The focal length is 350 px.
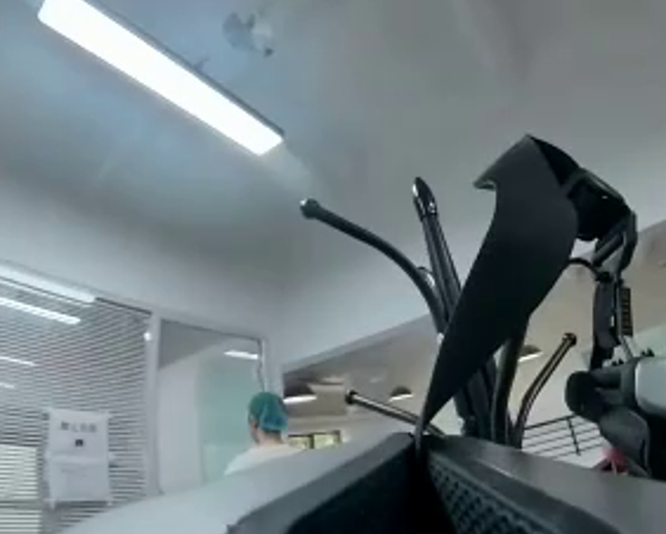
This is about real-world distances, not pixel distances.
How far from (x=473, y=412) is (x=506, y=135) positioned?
2562mm

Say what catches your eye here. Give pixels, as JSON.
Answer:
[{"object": "thin strap", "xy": [530, 232]}]

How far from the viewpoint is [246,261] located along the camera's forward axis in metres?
3.211

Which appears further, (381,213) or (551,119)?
(381,213)

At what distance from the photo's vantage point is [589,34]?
6.325ft

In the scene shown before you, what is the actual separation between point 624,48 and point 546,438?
6319 millimetres

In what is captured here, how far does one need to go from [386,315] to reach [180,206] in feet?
5.970

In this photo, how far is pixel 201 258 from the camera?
287.5cm

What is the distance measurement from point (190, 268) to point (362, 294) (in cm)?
134.2

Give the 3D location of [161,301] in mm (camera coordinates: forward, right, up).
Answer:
(2485, -1206, -239)

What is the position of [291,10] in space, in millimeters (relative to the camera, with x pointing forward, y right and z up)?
(1970, -321, 1583)

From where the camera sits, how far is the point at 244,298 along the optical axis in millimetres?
3054

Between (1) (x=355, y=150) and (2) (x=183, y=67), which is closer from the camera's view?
(2) (x=183, y=67)

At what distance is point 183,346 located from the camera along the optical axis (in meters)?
2.555

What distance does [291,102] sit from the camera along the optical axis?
8.352ft

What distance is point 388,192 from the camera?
9.571ft

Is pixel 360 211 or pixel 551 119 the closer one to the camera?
pixel 551 119

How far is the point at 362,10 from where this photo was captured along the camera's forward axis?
1979mm
